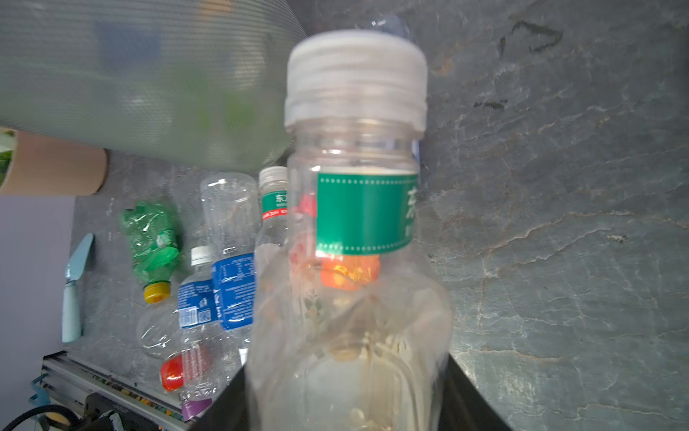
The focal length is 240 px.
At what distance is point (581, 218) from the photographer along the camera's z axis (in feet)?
0.66

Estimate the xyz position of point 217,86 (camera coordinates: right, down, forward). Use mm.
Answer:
(-106, -92, 195)

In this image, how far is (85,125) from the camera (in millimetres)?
168

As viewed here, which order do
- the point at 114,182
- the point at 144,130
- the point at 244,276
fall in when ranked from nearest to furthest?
the point at 144,130, the point at 244,276, the point at 114,182

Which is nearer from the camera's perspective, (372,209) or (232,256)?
(372,209)

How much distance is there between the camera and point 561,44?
21.7 cm

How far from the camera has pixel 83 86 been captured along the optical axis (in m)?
0.14

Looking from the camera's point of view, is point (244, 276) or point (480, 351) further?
point (244, 276)

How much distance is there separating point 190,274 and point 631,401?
50.4 centimetres

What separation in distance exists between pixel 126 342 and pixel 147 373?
0.257ft

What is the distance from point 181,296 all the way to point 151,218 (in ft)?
0.56

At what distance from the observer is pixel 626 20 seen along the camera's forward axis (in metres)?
0.20

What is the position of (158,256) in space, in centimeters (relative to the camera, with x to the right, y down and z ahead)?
(-28.6, 7.0, 36.4)

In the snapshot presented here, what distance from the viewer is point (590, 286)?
0.20 meters

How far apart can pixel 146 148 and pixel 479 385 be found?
357mm

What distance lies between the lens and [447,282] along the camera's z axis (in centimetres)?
23.5

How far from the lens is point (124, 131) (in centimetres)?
18.3

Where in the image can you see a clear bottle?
(354, 223)
